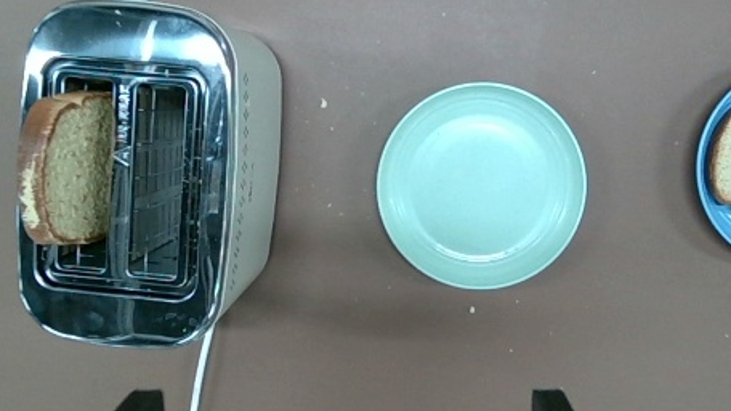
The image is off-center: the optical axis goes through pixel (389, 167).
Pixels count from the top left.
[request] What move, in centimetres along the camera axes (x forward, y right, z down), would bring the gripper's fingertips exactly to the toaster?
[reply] 26.4, -12.5, -12.0
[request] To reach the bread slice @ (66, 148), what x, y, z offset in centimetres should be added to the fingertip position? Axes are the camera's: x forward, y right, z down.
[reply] 24.7, -20.5, -7.5
